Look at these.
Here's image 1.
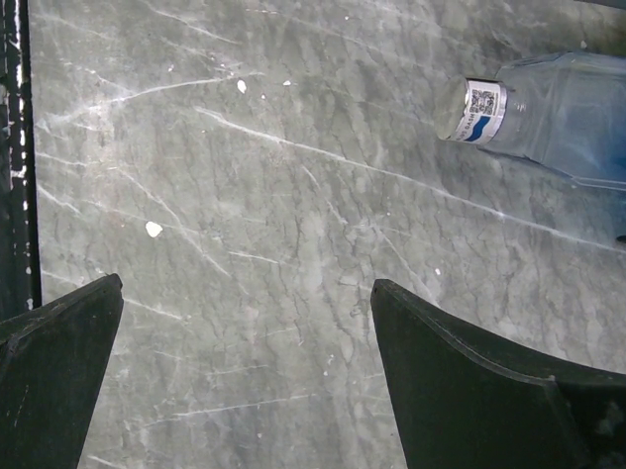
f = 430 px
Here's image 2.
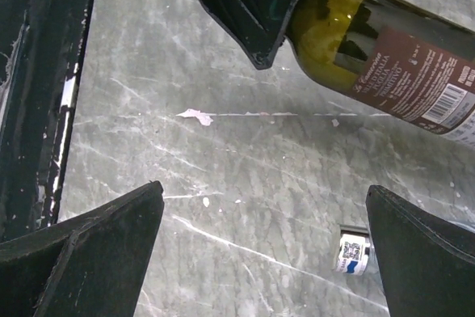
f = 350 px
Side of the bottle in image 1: right.
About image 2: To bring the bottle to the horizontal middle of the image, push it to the left.
